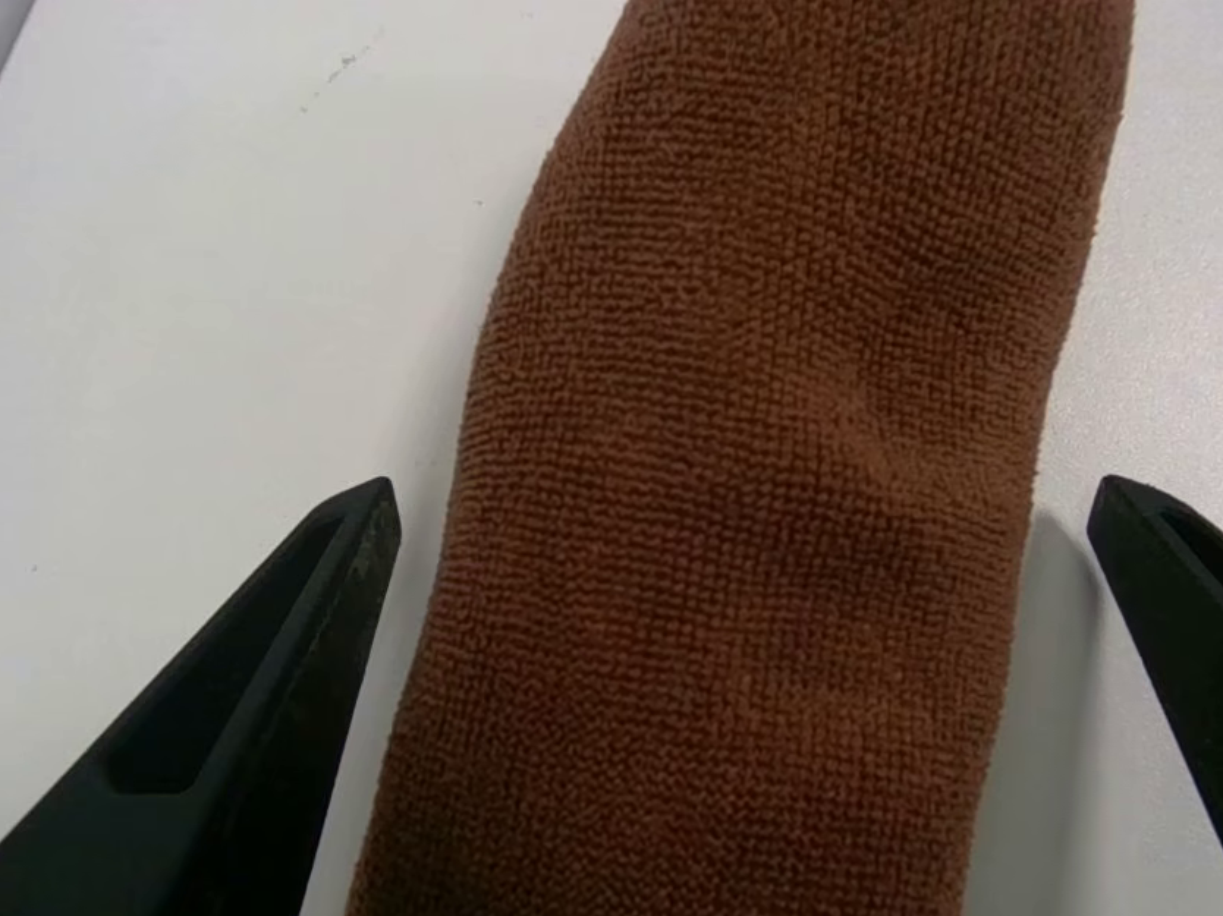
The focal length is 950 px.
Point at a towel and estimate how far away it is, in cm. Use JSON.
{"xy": [763, 438], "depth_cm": 9.5}
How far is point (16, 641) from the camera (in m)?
0.155
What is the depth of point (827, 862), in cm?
9.3
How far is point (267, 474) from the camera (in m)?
0.156
